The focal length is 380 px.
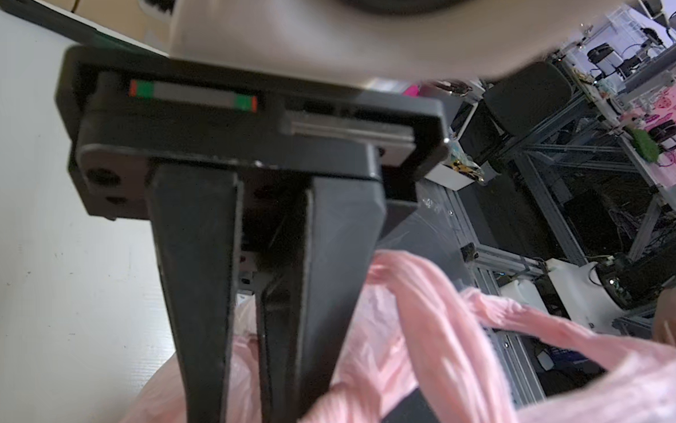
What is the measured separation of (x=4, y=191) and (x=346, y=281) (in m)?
0.36

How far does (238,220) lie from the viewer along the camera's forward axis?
83 mm

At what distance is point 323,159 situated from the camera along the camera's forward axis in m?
0.09

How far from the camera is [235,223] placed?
8.3 cm

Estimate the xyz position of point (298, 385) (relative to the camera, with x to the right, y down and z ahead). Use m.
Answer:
(-0.009, 0.037, 0.084)

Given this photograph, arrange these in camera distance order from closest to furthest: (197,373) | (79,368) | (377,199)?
1. (197,373)
2. (377,199)
3. (79,368)

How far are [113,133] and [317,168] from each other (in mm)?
46

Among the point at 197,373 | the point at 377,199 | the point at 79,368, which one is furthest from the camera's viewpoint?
the point at 79,368

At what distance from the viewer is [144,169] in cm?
8.3

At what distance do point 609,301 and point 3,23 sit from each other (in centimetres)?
107.0

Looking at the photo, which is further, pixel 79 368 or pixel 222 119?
pixel 79 368

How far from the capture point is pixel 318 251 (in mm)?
89

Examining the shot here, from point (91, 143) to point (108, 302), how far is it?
29.4cm

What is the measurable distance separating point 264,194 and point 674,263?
0.97 metres

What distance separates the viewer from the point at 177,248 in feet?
0.25

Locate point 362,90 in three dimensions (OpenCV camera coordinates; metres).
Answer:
(0.005, -0.029, 0.109)

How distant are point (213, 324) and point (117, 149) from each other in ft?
0.13

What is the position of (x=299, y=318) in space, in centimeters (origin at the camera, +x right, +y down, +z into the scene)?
(-0.9, 2.3, 8.6)

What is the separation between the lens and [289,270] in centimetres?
9.3

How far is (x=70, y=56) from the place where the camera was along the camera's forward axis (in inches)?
3.19

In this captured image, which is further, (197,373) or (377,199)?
(377,199)

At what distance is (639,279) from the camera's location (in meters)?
0.85

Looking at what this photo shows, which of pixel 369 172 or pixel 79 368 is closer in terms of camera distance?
pixel 369 172
